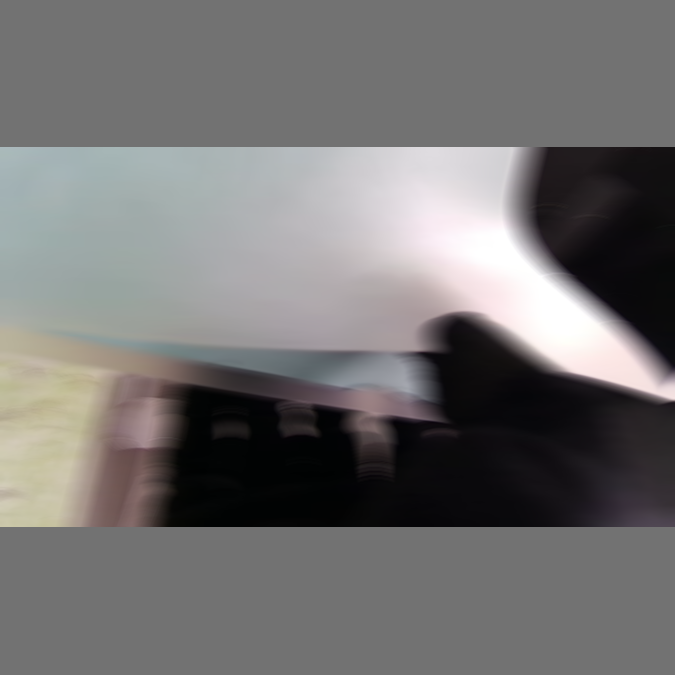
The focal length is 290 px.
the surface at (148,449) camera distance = 0.54 meters
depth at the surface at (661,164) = 1.54 meters
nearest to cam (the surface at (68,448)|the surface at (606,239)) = the surface at (68,448)
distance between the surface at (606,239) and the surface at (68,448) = 2.82 meters
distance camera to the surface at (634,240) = 1.79 meters
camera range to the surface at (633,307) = 1.77 meters
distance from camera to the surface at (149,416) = 0.58 meters
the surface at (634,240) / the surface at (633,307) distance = 0.42 meters
